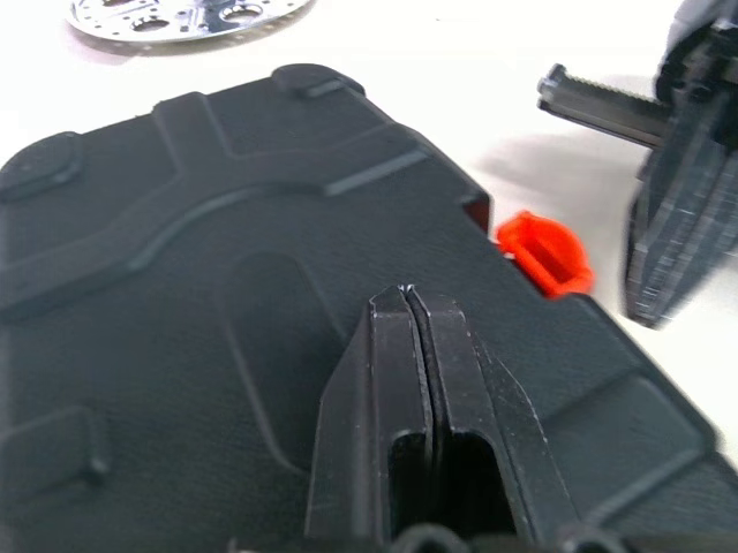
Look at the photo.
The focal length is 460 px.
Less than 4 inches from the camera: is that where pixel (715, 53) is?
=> No
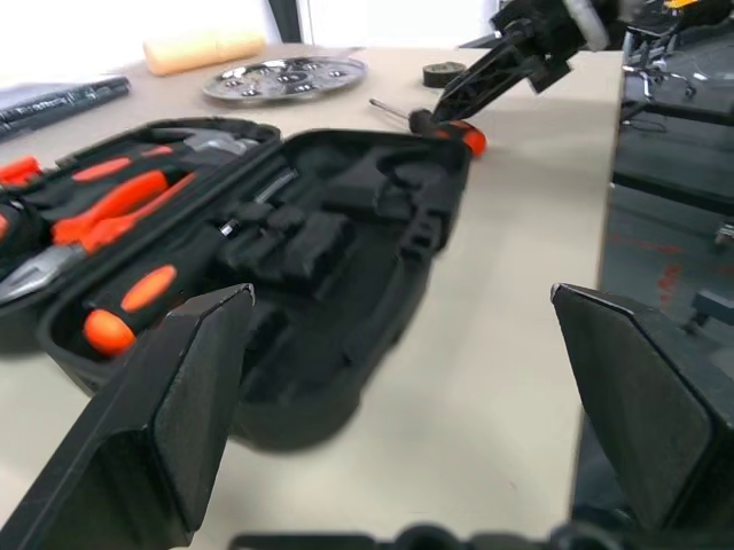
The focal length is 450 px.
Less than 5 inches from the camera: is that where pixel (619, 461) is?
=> Yes
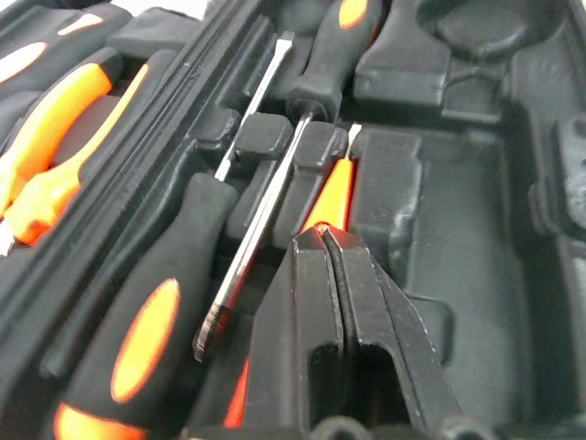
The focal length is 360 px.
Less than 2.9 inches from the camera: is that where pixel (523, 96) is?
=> No
